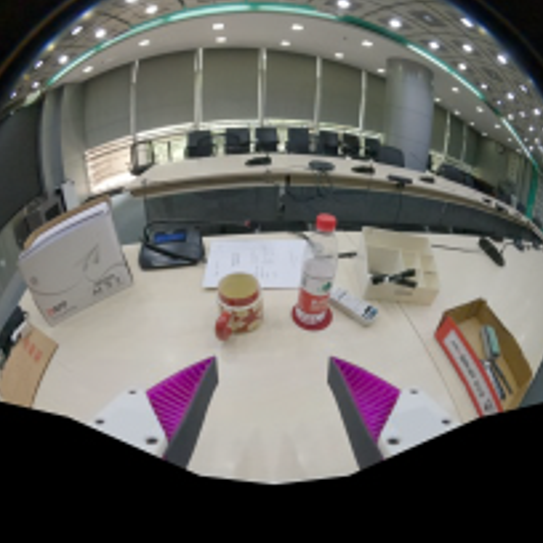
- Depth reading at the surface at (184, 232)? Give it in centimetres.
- It's roughly 67.5 cm from the lens.
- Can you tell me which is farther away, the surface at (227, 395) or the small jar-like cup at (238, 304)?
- The small jar-like cup at (238, 304), it's more distant.
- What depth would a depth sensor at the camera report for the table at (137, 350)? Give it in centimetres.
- About 40.0 cm from the camera.
